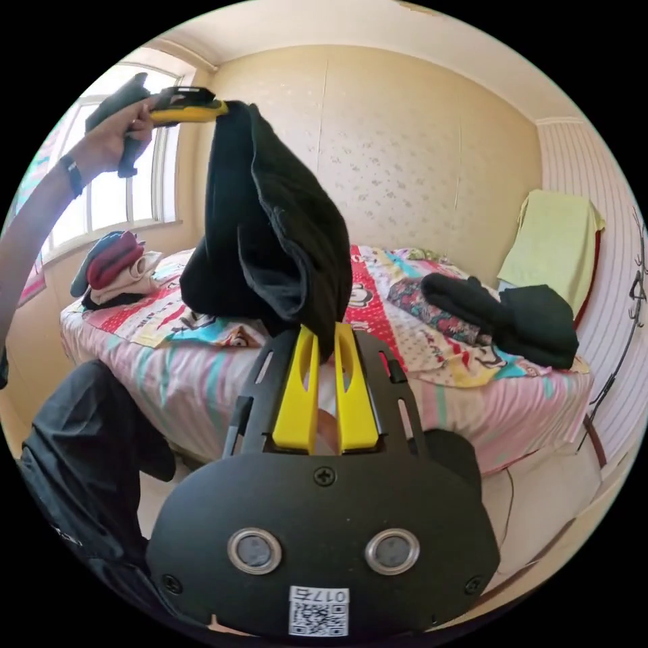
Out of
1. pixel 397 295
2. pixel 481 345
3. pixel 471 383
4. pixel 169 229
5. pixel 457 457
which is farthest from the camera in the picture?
pixel 169 229

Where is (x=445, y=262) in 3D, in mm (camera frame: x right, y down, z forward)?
(1168, -636, 1543)

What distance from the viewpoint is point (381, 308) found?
587mm

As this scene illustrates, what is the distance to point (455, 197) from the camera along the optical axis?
4.732 ft

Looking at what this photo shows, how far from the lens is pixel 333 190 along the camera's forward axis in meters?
1.624

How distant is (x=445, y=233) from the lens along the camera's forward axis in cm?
167.1

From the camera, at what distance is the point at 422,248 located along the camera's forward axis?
1806mm

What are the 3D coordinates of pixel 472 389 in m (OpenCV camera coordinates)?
(0.298, 0.122, 0.303)

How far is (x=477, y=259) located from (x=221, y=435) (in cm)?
265.4

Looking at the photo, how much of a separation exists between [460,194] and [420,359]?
223.1cm

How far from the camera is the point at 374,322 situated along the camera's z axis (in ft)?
1.582

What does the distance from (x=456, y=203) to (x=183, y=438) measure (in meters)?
2.638

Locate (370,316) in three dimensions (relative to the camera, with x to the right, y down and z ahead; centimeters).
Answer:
(13.0, -3.7, 52.8)

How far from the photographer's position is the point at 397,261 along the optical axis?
4.773 ft

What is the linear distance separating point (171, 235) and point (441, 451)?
2.597 m

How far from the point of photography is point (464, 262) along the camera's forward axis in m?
1.767

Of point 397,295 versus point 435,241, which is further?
point 435,241

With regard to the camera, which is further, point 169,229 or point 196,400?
point 169,229

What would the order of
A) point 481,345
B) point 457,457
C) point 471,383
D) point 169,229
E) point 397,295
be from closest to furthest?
point 457,457 < point 471,383 < point 481,345 < point 397,295 < point 169,229

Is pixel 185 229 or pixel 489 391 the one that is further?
pixel 185 229

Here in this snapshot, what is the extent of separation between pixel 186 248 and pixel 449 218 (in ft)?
9.945

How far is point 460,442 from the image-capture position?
0.833 ft

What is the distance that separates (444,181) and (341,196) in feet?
3.742
